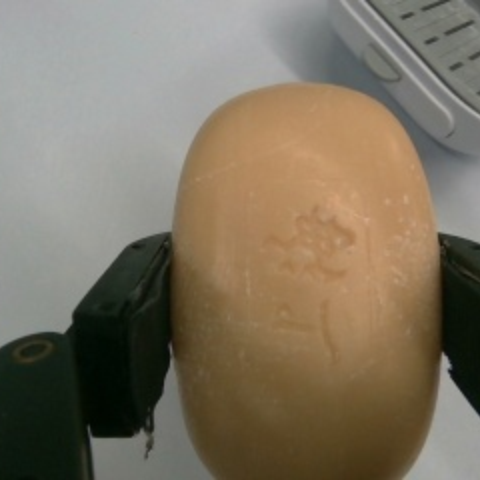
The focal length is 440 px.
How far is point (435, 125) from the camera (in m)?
0.176
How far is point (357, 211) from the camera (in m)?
0.074
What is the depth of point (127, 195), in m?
0.206
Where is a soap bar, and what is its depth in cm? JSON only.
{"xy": [305, 249], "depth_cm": 7.2}
